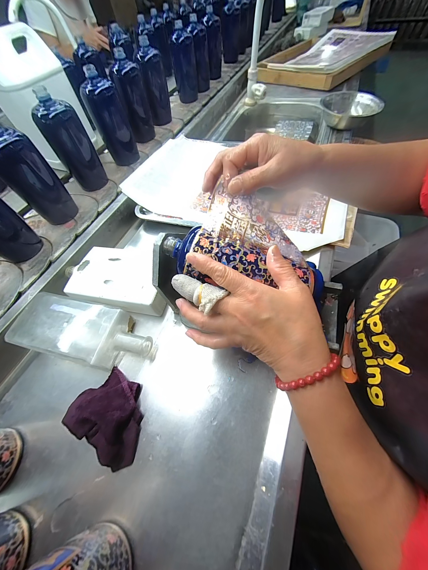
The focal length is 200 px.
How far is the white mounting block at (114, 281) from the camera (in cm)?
36.0
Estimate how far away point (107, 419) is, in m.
0.24
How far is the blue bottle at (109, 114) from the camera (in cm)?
53.3
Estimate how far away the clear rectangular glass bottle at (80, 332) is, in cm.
31.8
